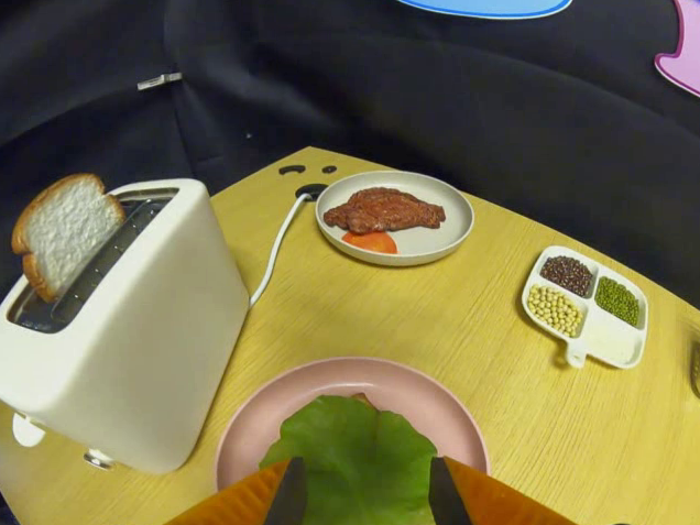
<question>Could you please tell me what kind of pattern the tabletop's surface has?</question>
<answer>The tabletop has a light, streaky wood-grain pattern.</answer>
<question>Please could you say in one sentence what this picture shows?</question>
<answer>The picture shows a robot gripper over a table set with a toaster and several food items on dishes.</answer>
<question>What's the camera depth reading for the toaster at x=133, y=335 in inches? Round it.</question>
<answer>7 inches</answer>
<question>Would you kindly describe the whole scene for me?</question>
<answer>A light wooden-looking table stands in front of dark fabric, with a white toaster holding a slice of bread on the left. Behind it is a pale plate with a brown piece of meat and an orange-red slice, and to the right is a white divided dish holding small beans or seeds. In front, a green leaf lies on a pink plate between the gripper's dark-tipped orange fingers.</answer>
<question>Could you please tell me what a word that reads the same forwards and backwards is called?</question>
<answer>It is called a palindrome.</answer>
